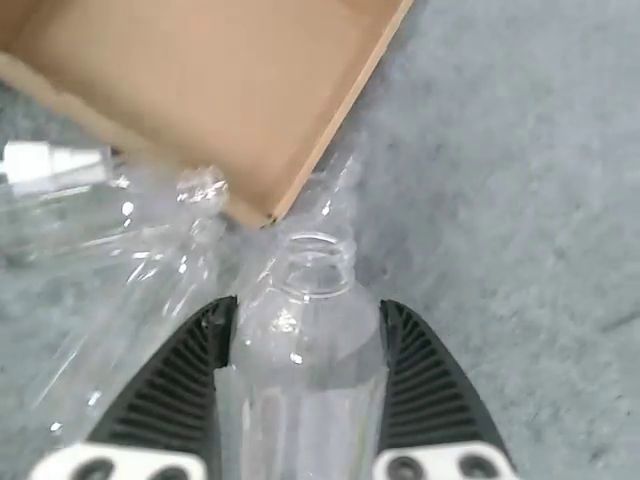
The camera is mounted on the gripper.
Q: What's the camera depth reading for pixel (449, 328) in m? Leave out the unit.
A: 0.283
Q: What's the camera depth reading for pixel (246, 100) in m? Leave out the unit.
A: 0.257
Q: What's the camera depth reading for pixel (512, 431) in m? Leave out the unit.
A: 0.292
